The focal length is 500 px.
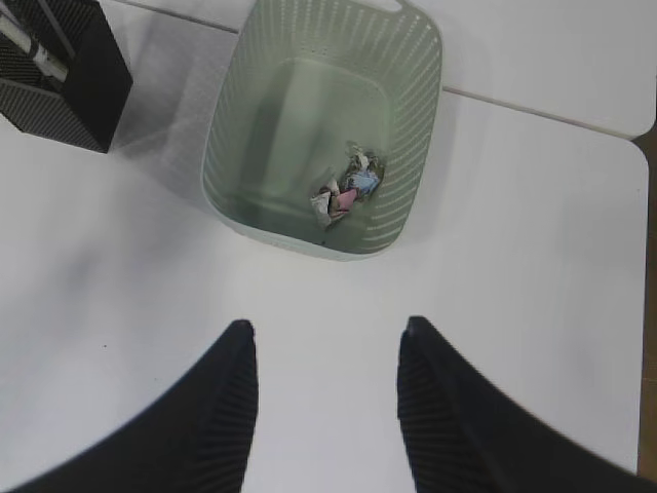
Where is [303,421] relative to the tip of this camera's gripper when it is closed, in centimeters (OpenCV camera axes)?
(-2.1, 12.9, 27.9)

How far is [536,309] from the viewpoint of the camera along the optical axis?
450 mm

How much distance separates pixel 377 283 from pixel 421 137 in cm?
13.0

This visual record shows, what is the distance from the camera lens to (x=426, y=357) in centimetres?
9.6

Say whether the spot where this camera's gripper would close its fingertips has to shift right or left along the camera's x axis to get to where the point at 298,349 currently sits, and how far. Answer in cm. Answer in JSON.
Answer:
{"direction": "left", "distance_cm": 2.6}

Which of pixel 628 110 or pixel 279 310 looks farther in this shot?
pixel 628 110

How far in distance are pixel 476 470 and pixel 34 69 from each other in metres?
0.458

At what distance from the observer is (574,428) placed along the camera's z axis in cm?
43.1

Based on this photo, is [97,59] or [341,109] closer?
[97,59]

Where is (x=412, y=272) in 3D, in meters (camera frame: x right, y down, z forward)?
(0.071, 0.041, 0.441)

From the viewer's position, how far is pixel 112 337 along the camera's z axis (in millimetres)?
393

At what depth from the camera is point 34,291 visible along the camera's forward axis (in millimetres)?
392

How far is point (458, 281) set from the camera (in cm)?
44.5

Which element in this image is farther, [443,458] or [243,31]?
[243,31]

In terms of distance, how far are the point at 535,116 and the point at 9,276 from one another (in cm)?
48.2

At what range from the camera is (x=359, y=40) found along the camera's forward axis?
44.5 centimetres

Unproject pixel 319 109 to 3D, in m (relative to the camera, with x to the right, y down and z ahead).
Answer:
(-0.011, -0.108, 0.463)

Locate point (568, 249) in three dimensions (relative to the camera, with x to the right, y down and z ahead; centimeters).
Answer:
(21.8, 2.1, 46.8)

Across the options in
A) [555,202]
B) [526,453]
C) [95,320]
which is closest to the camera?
[526,453]

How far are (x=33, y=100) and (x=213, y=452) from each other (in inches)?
13.30

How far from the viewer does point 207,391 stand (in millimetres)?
85

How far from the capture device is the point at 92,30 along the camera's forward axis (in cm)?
33.9

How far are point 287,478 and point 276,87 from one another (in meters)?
0.328

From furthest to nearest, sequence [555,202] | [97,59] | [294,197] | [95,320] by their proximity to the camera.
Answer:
1. [555,202]
2. [294,197]
3. [95,320]
4. [97,59]

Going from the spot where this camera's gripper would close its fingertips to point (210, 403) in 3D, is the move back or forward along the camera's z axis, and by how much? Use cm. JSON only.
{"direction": "back", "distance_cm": 3.9}

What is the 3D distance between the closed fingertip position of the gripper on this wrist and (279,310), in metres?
0.301

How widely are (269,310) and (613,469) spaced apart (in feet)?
1.193
